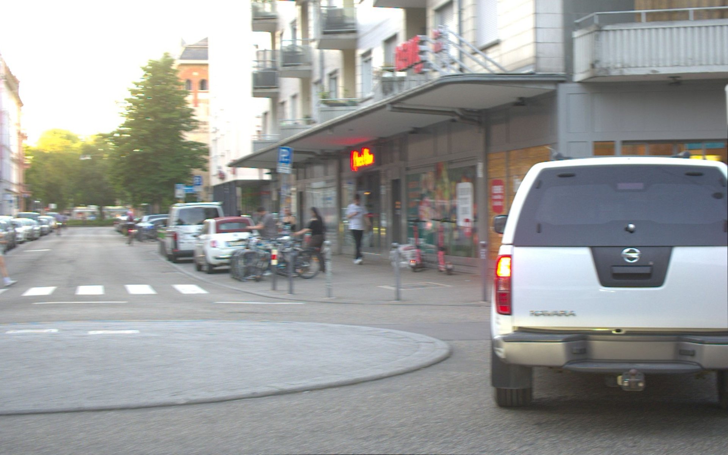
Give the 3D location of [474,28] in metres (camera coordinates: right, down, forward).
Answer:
(2.30, -3.92, 26.42)

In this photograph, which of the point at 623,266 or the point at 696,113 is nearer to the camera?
the point at 623,266

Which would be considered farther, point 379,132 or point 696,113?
point 379,132

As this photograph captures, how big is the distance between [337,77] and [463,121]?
1454 cm

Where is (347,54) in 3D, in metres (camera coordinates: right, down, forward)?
(-0.43, -5.16, 40.10)

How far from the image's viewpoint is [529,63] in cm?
2308

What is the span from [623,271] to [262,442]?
246cm

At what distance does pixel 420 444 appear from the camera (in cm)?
808

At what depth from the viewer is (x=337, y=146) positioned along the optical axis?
41604 mm

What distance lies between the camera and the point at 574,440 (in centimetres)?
810

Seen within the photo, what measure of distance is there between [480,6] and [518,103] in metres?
2.30

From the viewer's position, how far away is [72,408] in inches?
362

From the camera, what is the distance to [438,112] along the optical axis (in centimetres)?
2636

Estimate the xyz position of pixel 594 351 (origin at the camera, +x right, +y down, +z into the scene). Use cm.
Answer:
(143, 79, 800)

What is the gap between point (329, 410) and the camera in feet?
30.2

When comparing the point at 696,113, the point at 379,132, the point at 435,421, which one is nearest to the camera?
the point at 435,421

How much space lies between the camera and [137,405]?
30.6 feet

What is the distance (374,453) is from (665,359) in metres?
1.87

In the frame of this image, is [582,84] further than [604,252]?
Yes

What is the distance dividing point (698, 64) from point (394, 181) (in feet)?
51.8

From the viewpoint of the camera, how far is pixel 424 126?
104 ft

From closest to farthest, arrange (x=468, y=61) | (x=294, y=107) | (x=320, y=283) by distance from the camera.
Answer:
1. (x=468, y=61)
2. (x=320, y=283)
3. (x=294, y=107)

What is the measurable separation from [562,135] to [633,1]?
8.57 ft
